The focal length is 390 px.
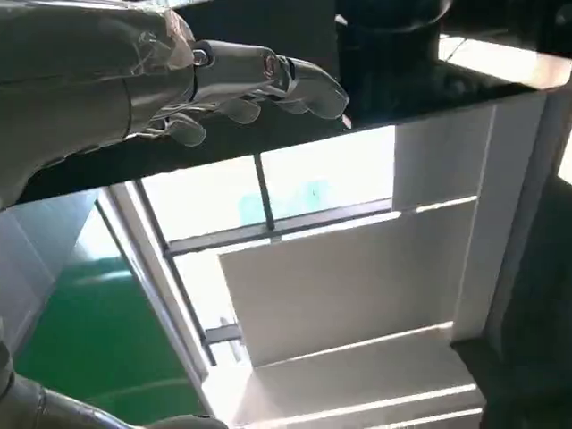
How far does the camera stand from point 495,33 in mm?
357

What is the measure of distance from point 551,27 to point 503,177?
238.1 centimetres

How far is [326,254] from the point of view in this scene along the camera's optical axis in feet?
8.593

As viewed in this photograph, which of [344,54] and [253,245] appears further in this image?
[253,245]

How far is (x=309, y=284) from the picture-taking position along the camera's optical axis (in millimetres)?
2700

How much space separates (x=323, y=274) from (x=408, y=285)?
0.689 meters

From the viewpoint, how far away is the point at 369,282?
9.260 feet

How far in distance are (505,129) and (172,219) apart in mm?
2027

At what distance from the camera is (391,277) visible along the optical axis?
2.847 m

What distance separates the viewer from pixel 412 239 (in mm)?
2726

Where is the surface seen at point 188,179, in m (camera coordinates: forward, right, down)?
(2.315, -0.598, -0.215)

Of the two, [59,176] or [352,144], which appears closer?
[59,176]

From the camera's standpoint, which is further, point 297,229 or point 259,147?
point 297,229

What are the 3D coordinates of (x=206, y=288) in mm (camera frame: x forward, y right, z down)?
(2541, -530, 491)

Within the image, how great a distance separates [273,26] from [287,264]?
2.314 meters

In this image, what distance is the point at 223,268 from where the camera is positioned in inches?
97.82

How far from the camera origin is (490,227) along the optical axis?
2688 millimetres

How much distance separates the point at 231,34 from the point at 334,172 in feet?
7.233

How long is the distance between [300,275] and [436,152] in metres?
1.155

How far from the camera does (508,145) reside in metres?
2.365

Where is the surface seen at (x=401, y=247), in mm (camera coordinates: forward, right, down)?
(2740, 784, 224)
